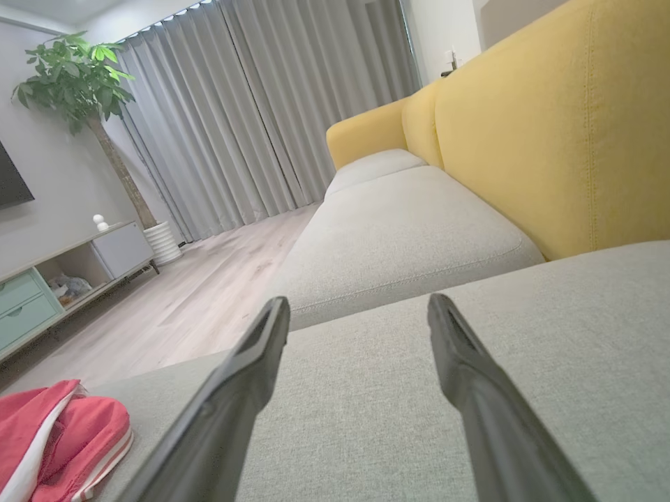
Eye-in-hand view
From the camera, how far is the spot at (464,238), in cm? About 62.4 centimeters.
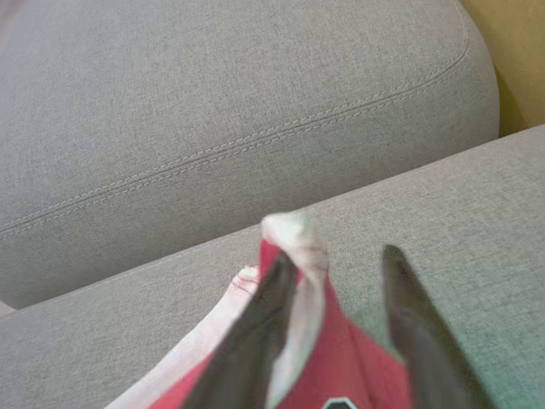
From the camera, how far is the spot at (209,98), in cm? About 28.7 centimeters.
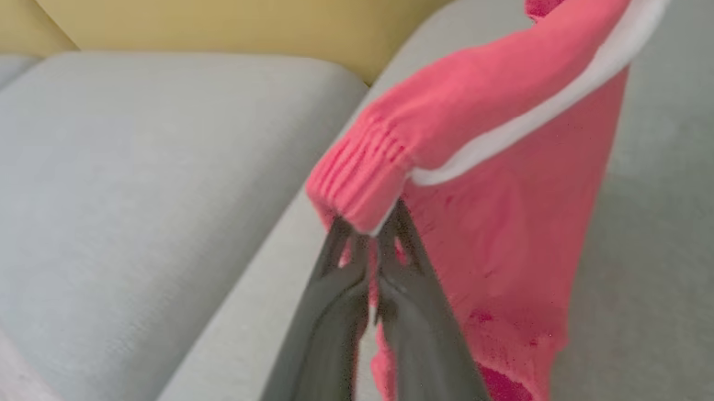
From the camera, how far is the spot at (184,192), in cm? About 57.4 centimeters.
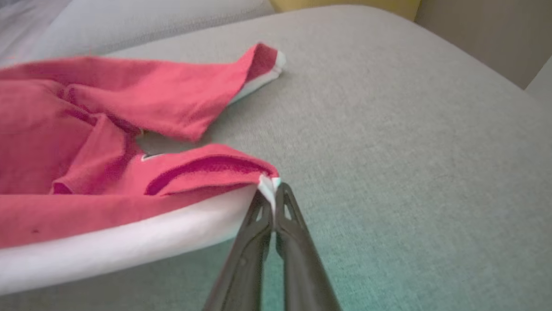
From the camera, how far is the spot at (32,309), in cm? About 11.6 centimeters.
